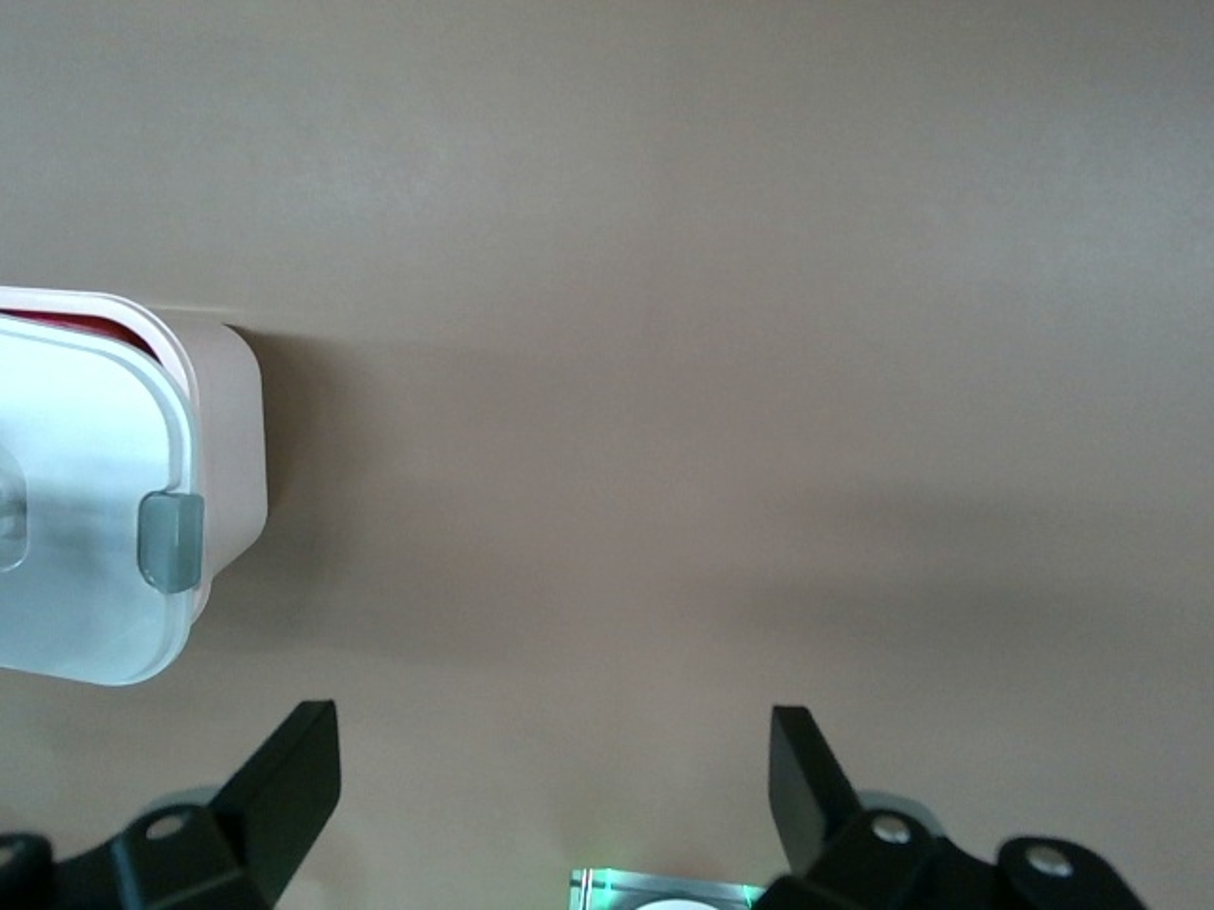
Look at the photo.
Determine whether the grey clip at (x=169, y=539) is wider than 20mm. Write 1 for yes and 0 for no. 1
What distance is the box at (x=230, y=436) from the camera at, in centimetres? It's roughly 52.2cm from the lens.
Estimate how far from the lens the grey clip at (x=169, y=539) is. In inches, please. Its depth is about 17.7in.
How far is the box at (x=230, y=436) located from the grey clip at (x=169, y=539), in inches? approx 3.8in
